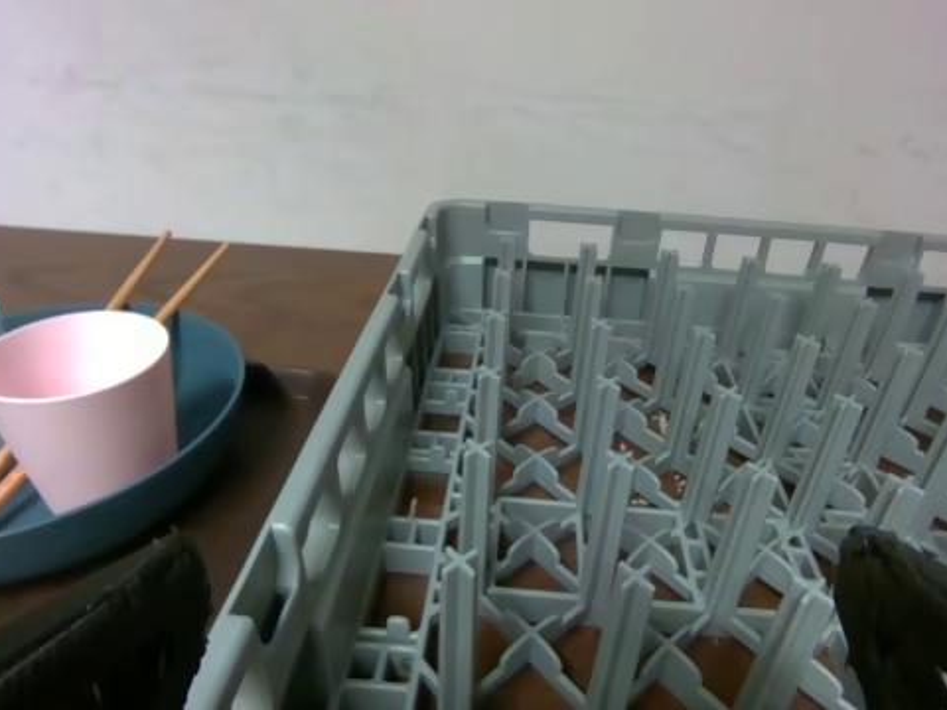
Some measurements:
- If this photo were printed on thin paper, held up to a light and viewed from the back, on which side would the pale pink cup be: right or left?
= right
- If the pale pink cup were slid sideways to the nearer side edge of the photo, which edge would it reach, left or right?
= left
